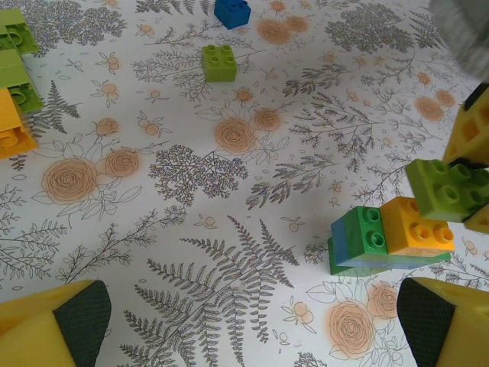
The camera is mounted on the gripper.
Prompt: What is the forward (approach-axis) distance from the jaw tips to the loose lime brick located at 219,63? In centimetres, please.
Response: Roughly 25.8 centimetres.

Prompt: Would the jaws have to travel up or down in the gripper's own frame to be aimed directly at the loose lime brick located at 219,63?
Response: You'd move up.

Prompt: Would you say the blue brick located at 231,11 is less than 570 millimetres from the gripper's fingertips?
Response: Yes

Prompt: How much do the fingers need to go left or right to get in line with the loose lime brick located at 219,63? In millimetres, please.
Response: It's 31 millimetres to the left.

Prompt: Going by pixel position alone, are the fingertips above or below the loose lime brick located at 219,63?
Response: In the picture, the fingertips are below the loose lime brick located at 219,63.

